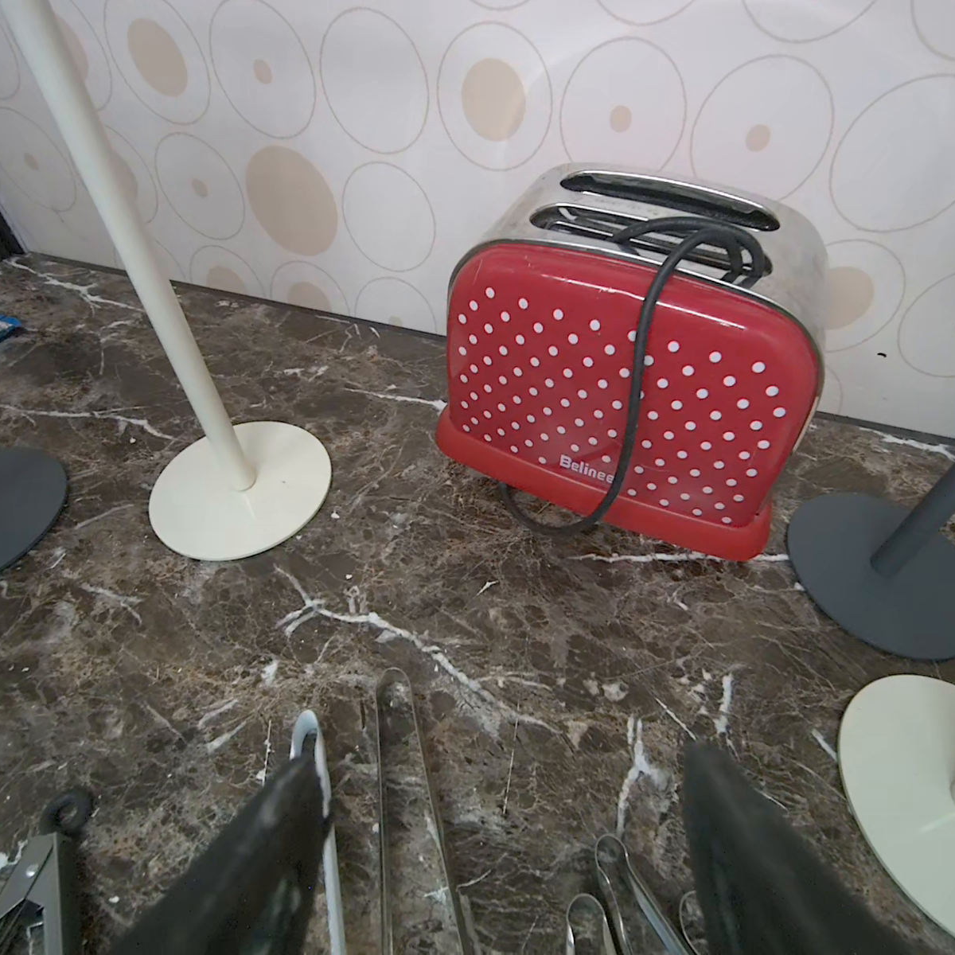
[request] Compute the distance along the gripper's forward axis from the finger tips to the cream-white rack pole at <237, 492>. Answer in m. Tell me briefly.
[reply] Roughly 0.318 m.
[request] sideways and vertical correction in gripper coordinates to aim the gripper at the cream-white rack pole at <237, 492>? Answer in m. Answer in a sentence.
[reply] It's 0.219 m left and 0.118 m down.
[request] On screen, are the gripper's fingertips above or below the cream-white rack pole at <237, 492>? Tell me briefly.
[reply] The gripper's fingertips appear below the cream-white rack pole at <237, 492> in the picture.
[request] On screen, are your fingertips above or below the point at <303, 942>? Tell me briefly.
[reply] In the photo, the fingertips are above the point at <303, 942>.
